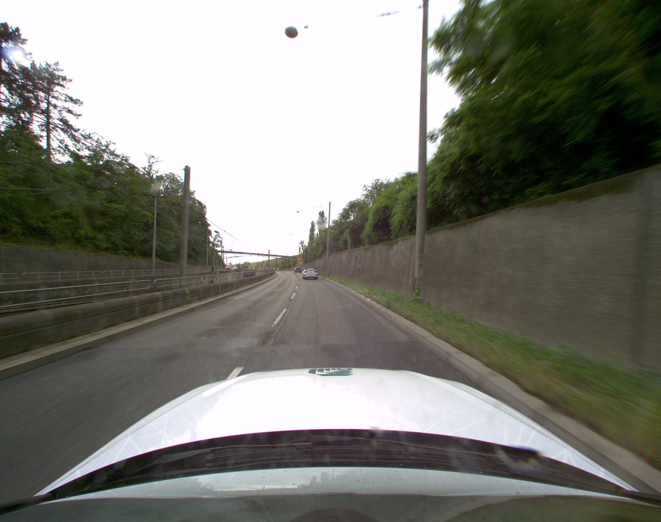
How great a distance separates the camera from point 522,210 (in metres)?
5.08

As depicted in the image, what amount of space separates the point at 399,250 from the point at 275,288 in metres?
9.78

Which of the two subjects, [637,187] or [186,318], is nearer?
[637,187]

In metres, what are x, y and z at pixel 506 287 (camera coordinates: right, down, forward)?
(3.41, 0.52, 5.22)

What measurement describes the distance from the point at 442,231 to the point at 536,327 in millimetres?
4283

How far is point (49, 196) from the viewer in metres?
25.8

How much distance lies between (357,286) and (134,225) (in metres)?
38.9

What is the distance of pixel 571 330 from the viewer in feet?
12.5

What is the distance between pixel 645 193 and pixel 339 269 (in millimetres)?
28463

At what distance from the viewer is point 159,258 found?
147 ft

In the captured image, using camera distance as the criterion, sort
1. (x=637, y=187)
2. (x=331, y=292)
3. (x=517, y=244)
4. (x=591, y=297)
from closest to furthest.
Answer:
1. (x=637, y=187)
2. (x=591, y=297)
3. (x=517, y=244)
4. (x=331, y=292)

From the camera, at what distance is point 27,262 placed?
68.0 feet

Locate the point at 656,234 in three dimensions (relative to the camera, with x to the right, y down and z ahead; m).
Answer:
(3.60, -0.28, 3.01)

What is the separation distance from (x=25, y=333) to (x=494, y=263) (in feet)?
28.7

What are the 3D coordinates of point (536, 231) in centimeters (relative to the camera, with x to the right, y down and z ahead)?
(355, -49, 468)

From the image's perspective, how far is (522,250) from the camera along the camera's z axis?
16.1 ft

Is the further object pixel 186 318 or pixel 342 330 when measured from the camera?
pixel 186 318

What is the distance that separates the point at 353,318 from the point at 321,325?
3.83 feet

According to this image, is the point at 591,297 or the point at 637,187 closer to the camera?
the point at 637,187

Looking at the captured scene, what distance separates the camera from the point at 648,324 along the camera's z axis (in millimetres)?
2962

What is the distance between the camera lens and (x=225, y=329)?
6597mm

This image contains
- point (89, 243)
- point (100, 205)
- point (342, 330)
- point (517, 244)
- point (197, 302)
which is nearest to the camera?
point (517, 244)

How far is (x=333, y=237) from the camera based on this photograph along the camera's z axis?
4192 cm
